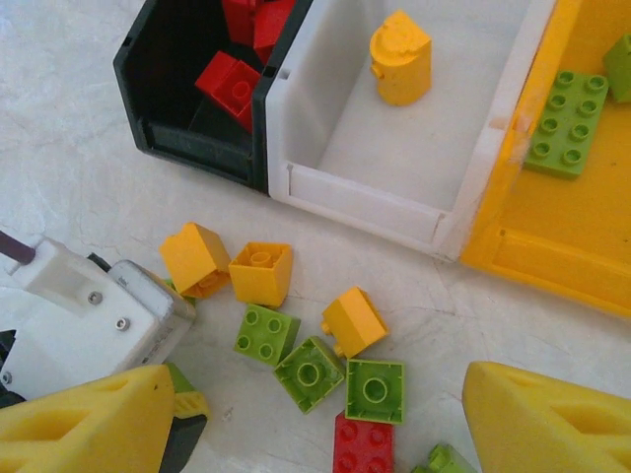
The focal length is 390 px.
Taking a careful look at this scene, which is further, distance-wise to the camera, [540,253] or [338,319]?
[338,319]

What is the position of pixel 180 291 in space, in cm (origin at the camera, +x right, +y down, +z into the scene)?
(-8.4, 3.5, 25.1)

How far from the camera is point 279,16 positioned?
27.8 centimetres

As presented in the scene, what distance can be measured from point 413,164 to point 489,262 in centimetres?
9.0

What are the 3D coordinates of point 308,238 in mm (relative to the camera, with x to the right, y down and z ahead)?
(-2, 1, 268)

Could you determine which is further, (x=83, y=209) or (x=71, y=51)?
(x=71, y=51)

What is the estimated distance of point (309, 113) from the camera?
23.5 centimetres

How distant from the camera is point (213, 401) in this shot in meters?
0.259

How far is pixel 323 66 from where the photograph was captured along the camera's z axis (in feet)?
0.755

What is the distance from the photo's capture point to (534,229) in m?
0.225

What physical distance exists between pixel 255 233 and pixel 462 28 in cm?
20.7

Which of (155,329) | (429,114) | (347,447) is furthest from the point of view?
(429,114)

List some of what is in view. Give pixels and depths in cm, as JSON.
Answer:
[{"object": "black bin", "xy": [198, 138], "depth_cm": 26.0}, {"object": "orange bin", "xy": [552, 246], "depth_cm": 18.1}, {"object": "white bin", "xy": [366, 191], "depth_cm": 21.6}, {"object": "green plate", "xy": [567, 123], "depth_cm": 22.4}]

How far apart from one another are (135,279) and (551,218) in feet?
0.742

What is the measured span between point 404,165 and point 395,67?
0.202 feet

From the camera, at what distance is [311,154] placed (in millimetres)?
259

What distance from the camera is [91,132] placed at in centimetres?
35.5

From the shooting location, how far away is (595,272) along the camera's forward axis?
17.7cm
